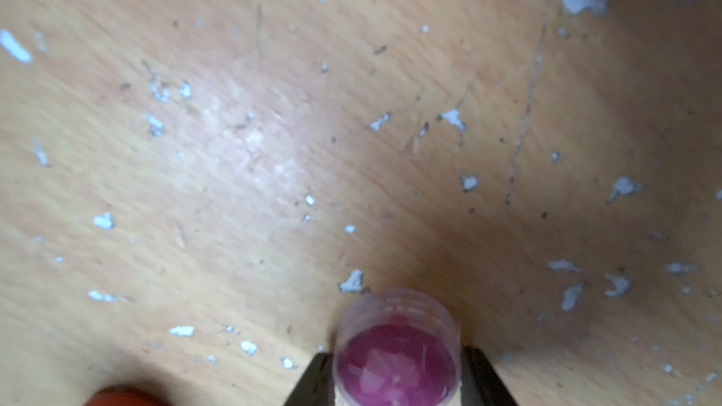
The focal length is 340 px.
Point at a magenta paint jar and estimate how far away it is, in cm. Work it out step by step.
Pixel: (398, 338)
Edges: (336, 355), (459, 355)
Size in the image = 459 - 336 = 123 px
True size ≈ 3.1 cm
Distance = focal length * true size / size in the image = 340 * 3.1 / 123 = 8.6 cm
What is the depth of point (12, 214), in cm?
8.7
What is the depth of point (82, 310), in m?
0.097
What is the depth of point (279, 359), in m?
0.101
